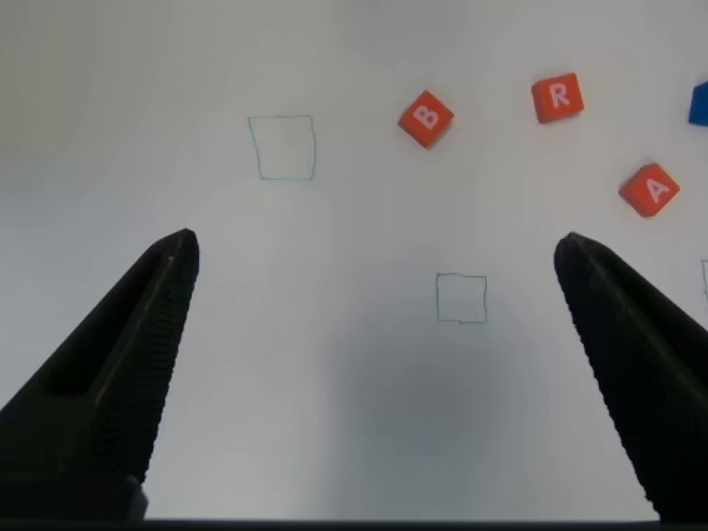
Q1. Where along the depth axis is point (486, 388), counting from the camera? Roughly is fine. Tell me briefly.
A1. 379 millimeters or so.

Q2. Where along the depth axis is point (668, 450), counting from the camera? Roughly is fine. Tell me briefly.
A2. 83 millimeters or so.

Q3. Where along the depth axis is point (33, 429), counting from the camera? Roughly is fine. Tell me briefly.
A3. 68 millimeters or so.

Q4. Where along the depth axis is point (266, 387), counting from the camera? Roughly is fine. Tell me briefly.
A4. 367 millimeters or so.

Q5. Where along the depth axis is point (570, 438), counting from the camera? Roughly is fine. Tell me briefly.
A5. 384 millimeters or so.

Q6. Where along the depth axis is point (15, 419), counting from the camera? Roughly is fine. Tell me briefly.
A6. 69 millimeters or so.

